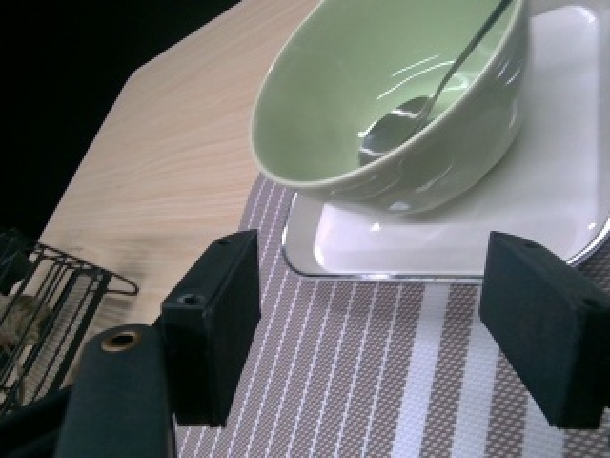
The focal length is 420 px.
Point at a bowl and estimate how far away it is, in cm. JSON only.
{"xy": [366, 56], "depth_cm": 21.0}
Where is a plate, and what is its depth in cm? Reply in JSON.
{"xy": [546, 197], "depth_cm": 16.0}
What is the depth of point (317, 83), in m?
0.210
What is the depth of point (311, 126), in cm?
20.8
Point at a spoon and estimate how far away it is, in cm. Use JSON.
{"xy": [397, 126], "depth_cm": 20.7}
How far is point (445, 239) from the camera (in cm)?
18.0
